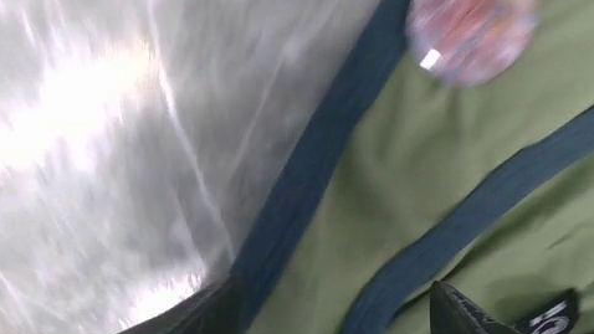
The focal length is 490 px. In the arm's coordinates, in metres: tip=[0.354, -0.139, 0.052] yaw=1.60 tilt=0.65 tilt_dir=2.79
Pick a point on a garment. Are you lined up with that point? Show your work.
Garment: pixel (592, 171)
Going straight down, the gripper lands at: (315, 256)
Offset right in the image ~ 0.120 m
Offset up in the image ~ 0.027 m
Image right, in the arm's axes = (cos(yaw), sin(yaw)) = (cos(1.60), sin(1.60)) = (-0.029, 1.000)
Image up, in the arm's axes = (-sin(yaw), cos(yaw)) = (-1.000, -0.029)
Move = offset right * image right + offset up * image up = 0.120 * (-0.029, 1.000) + 0.027 * (-1.000, -0.029) = (-0.030, 0.119) m
New position = tip + move = (0.354, -0.139) + (-0.030, 0.119) = (0.324, -0.020) m
Distance to move = sqrt((-0.030)**2 + 0.119**2) = 0.123 m
Lined up (within 0.02 m)? 0.123 >= 0.02, so no
